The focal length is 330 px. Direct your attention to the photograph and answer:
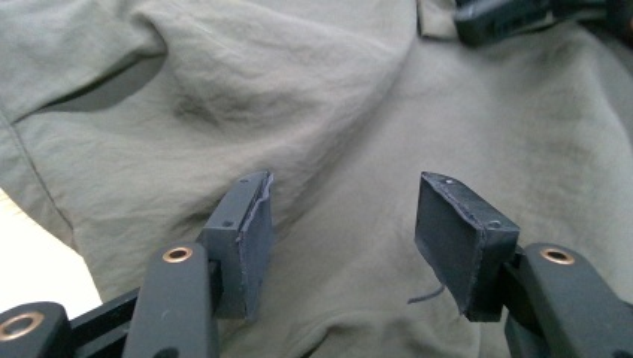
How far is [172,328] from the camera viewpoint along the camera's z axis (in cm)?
5.2

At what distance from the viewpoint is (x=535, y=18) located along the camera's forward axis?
0.181 meters

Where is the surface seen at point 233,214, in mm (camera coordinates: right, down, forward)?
(-20, 8, 78)

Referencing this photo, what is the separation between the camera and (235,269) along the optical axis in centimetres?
7.3

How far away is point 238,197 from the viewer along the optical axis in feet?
0.284

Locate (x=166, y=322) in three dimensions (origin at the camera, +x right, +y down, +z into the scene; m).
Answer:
(-0.025, 0.024, 0.053)

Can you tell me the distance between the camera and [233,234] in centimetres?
7.1

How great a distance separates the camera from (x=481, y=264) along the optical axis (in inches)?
2.75

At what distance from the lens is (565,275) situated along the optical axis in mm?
60

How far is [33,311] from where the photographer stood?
57mm

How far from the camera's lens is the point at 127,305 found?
0.215 feet

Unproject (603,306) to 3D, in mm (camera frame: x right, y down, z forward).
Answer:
(47, 21, 53)
